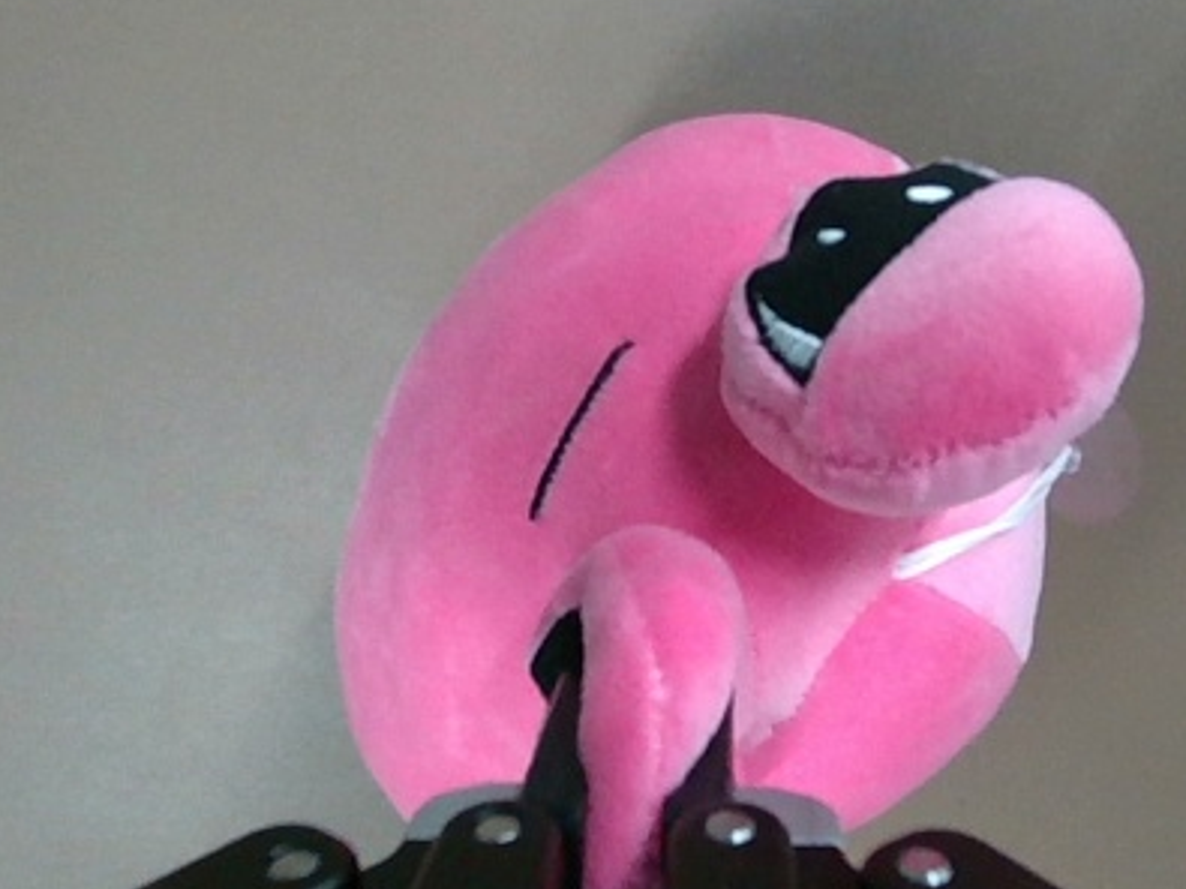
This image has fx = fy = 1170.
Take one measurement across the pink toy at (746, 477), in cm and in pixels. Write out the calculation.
Physical size ≈ 13.7 cm
Edge pixels: (405, 810), (1049, 184)
Apparent size = √((1049 − 405)² + (810 − 184)²) = 898 px
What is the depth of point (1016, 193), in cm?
15.9
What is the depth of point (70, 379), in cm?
41.4
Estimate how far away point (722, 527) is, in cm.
17.6
